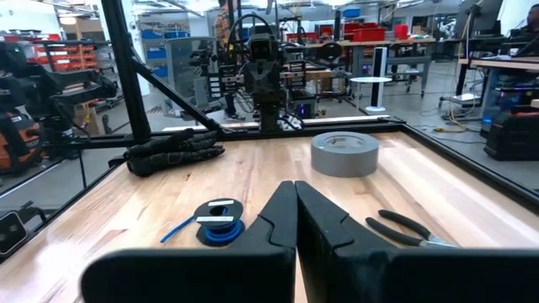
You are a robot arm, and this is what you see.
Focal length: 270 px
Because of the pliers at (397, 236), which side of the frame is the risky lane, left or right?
right
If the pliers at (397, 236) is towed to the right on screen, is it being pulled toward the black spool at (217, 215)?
no
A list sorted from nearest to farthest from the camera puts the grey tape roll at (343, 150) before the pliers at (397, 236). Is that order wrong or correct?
wrong
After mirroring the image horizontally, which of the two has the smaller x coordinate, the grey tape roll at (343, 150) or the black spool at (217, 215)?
the grey tape roll
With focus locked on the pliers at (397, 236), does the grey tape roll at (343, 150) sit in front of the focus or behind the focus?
behind the focus
